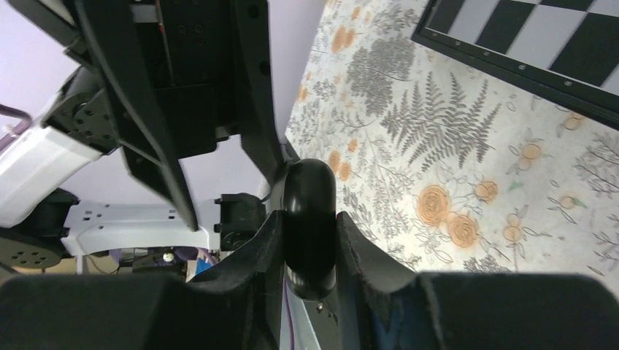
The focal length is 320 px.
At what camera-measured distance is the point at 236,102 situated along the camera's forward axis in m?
0.20

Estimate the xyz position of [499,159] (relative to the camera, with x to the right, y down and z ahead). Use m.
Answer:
(0.147, -0.015, 0.246)

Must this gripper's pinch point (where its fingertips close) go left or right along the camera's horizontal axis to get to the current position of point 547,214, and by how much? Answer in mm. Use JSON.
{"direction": "right", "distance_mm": 159}

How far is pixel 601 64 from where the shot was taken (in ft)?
0.58

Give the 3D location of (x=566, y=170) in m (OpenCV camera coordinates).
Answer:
(0.166, -0.005, 0.204)

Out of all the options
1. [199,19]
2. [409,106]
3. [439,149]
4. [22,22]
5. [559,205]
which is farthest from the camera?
[22,22]

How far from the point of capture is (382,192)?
37.4 centimetres

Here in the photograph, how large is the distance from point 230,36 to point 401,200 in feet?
0.78

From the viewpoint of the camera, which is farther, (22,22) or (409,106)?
(22,22)

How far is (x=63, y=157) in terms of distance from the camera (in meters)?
0.30

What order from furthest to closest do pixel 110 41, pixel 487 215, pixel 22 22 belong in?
pixel 22 22
pixel 487 215
pixel 110 41

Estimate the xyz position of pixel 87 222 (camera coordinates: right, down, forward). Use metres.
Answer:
(-0.297, 0.058, 0.412)

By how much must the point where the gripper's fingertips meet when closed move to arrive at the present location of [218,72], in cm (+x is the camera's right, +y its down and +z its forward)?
(-5.7, -8.3, 4.3)

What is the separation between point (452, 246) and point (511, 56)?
0.16 metres

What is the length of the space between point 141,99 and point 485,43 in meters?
0.25

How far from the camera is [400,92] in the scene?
0.37m

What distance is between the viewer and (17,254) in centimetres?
37.8

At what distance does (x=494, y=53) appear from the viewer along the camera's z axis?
24.0 cm

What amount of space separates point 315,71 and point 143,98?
0.51m

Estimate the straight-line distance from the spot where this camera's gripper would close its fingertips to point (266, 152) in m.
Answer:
0.05

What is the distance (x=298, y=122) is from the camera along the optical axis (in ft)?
2.16

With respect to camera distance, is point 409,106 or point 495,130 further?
point 409,106

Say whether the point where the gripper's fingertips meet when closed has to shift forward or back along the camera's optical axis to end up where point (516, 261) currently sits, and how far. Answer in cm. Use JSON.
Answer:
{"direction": "forward", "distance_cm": 7.5}

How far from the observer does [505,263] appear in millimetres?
231

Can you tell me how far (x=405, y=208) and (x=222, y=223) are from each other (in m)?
0.26

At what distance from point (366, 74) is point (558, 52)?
26.7 cm

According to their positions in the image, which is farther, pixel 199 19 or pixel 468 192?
pixel 468 192
